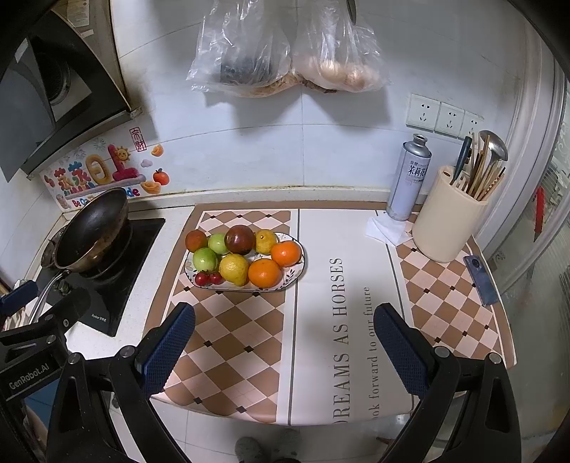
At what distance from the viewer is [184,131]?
485 mm

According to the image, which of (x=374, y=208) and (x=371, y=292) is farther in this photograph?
(x=374, y=208)

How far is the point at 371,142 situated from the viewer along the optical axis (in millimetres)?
488

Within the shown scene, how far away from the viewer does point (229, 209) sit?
638mm

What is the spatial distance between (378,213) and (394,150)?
0.187 m

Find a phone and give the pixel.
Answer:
(481, 280)

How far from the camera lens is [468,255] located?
18.08 inches

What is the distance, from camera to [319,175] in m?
0.585

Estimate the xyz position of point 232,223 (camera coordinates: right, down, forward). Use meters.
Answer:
(-0.141, -0.050, 0.596)

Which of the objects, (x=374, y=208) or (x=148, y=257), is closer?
(x=148, y=257)

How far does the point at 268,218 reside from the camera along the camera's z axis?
59.8 centimetres

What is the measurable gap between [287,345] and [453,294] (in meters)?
0.401

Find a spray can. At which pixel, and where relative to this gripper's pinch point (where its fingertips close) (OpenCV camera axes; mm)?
[408,178], offset (306, -193, 335)

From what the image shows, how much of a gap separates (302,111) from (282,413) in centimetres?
61.4

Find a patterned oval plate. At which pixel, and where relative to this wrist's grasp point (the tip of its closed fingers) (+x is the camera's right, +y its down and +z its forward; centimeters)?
[298, 272], offset (2.8, 2.7, 32.1)

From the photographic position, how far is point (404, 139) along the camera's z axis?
1.524 feet

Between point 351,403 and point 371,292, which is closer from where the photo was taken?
point 351,403

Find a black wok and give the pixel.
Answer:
[93,230]

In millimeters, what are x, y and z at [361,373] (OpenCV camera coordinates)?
(138, 235, 324)

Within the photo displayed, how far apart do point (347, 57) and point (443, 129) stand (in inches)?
13.55

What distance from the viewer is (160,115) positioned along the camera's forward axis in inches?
17.40

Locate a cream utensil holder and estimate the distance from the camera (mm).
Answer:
(447, 224), 387 mm
